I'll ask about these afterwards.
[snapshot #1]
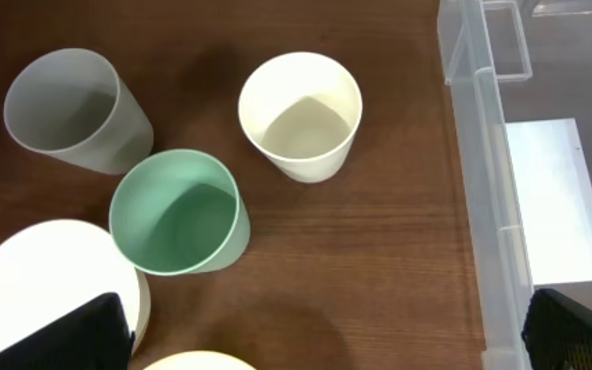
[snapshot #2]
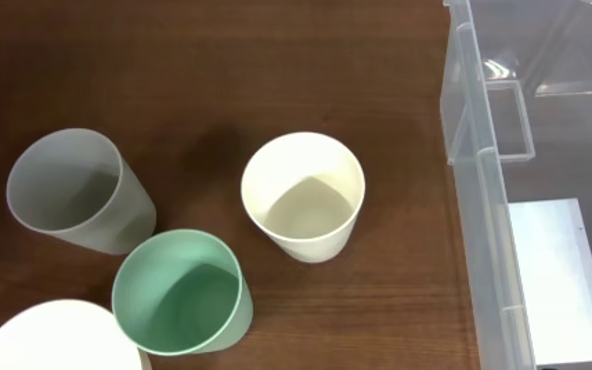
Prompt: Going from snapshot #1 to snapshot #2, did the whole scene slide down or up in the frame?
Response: down

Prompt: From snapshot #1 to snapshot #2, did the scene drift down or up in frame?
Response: down

